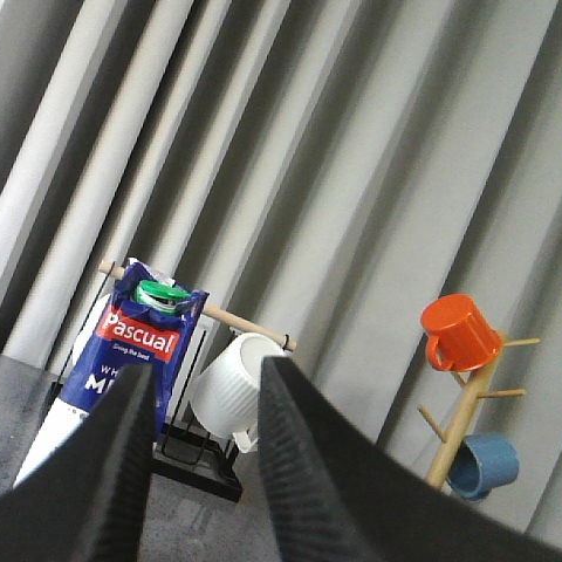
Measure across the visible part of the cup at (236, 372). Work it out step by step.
Physical size ≈ 11.9 cm
Edge pixels: (219, 435), (248, 333)
Size in the image = √((248 - 219)² + (435 - 333)²) = 106 px
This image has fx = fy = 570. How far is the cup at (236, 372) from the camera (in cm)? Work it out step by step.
Depth = focal length · physical size / size in the image = 570 · 11.9 / 106 = 64.0 cm
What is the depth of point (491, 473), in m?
0.709
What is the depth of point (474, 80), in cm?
84.7
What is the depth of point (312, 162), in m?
0.831
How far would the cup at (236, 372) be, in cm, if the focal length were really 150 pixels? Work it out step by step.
Depth = focal length · physical size / size in the image = 150 · 11.9 / 106 = 16.8 cm
